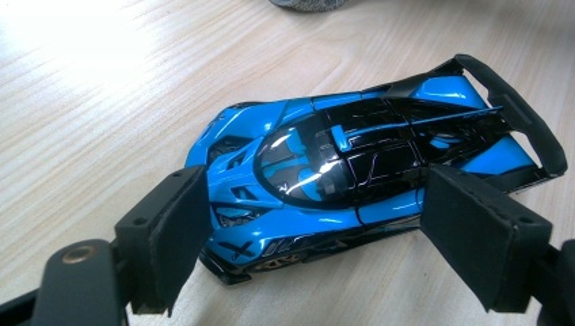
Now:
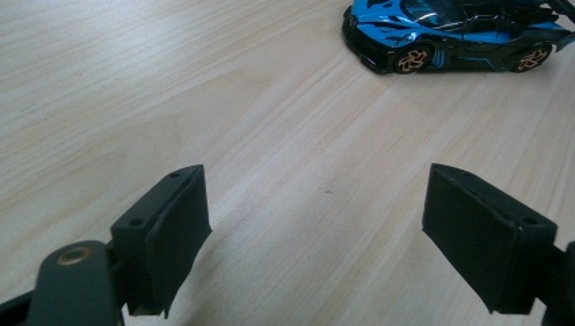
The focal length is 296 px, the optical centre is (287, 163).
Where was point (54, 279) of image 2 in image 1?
on the gripper
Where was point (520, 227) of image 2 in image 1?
on the gripper
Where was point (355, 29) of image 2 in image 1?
hidden
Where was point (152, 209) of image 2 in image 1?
on the gripper
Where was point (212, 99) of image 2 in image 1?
out of view
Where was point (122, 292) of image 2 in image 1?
on the gripper
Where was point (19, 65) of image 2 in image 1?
out of view
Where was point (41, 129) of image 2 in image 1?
out of view
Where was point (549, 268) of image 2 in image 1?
on the gripper
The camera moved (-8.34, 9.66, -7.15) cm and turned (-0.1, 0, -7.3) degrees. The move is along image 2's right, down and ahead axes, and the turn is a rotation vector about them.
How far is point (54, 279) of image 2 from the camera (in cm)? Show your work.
Match in image 1: it moves with the camera, so can't triangulate
Depth by eye ≈ 5.5 cm
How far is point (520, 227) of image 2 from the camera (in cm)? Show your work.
Match in image 1: it moves with the camera, so can't triangulate
Depth by eye ≈ 6.0 cm
